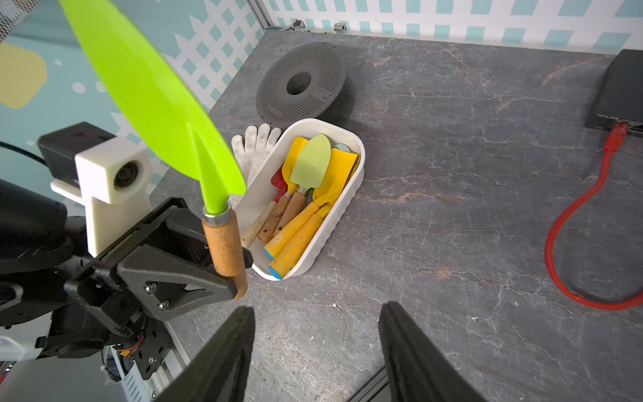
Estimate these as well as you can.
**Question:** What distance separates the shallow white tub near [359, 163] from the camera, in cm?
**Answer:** I'd estimate 33.4cm.

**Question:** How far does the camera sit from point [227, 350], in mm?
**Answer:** Point [227, 350] sits about 75mm away.

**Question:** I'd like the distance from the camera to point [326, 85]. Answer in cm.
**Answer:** The depth is 42.0cm.

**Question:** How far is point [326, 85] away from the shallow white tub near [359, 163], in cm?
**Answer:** My estimate is 17.5cm.

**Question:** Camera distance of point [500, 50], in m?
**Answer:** Roughly 0.389m.

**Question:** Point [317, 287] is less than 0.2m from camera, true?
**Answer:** no

